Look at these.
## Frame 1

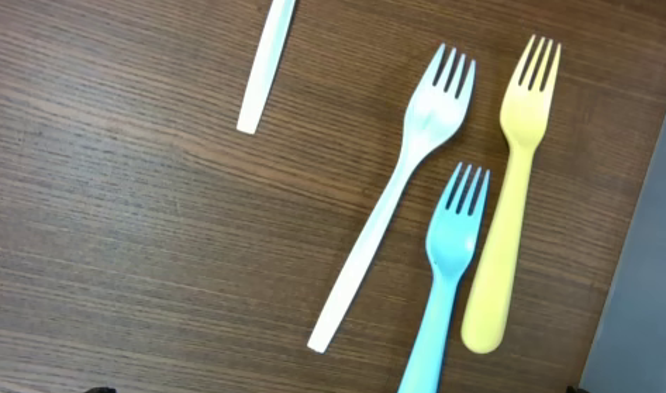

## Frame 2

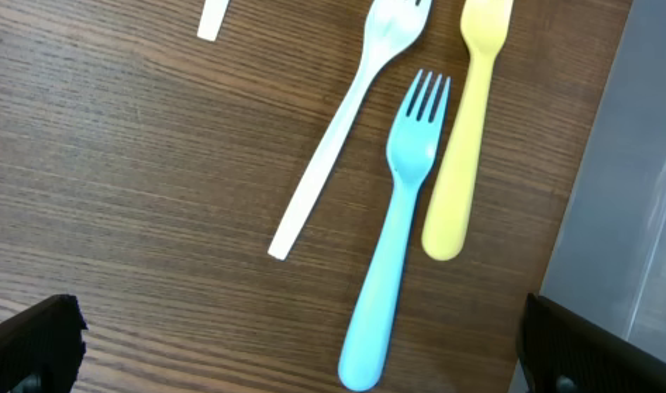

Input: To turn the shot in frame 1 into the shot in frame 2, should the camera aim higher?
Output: no
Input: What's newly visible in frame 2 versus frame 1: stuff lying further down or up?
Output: down
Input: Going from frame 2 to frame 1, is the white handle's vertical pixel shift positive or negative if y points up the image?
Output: negative
